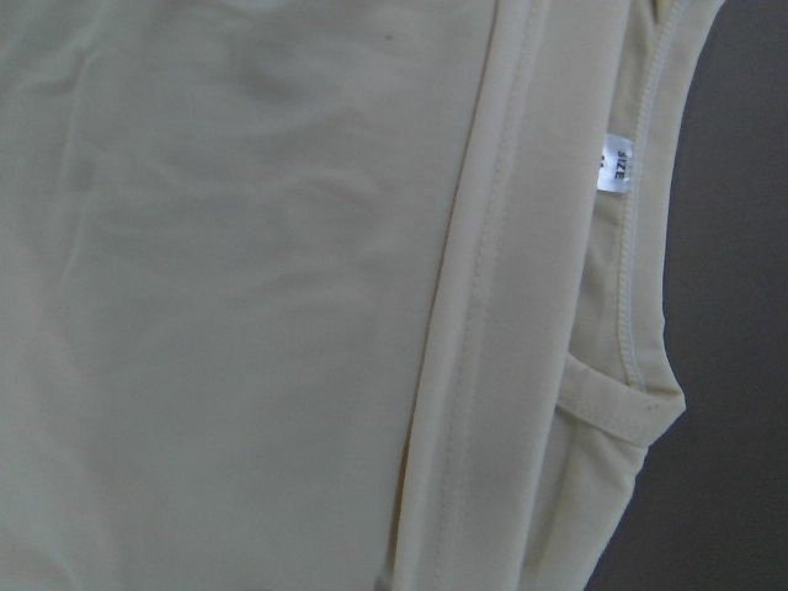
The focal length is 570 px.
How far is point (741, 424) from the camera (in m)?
0.207
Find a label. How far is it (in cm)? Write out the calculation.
Position in the image: (617, 153)
Edges: (612, 191), (620, 136)
Span in pixels = sqrt((620 - 612)^2 + (191 - 136)^2) = 56 px
Actual span: about 2.1 cm
Distance from the camera = focal length * actual span / span in pixels = 570 * 2.1 / 56 = 21.4 cm
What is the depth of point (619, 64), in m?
0.210
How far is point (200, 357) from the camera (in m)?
0.186
